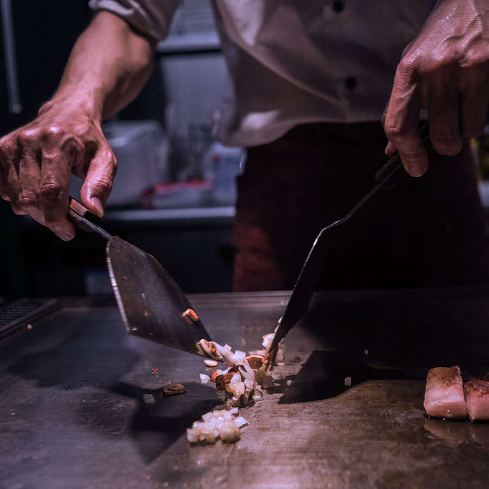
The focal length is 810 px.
Q: Looking at this photo, what's the depth of the spatula blade seen at (152, 299)? Reply in plain English.
A: The z-distance from the camera to the spatula blade seen at (152, 299) is 60.5 centimetres.
Q: Give me the range from the camera to the metal spatula seen at (323, 243). Reply in plain English.
A: In camera coordinates, the metal spatula seen at (323, 243) has a depth of 66.8 centimetres.
Q: The spot at pixel (458, 232) — depth? Reply in plain English.
A: The spot at pixel (458, 232) appears at a camera distance of 87.6 centimetres.
Q: how much deeper in the frame is the spot at pixel (110, 312) than the spot at pixel (405, 112)
Reply in plain English.
A: The extra depth of the spot at pixel (110, 312) over the spot at pixel (405, 112) is 22.3 centimetres.
Q: Give me the range from the camera to the spot at pixel (471, 181). Reply in plain English.
A: The spot at pixel (471, 181) lies at roughly 89.0 centimetres from the camera.
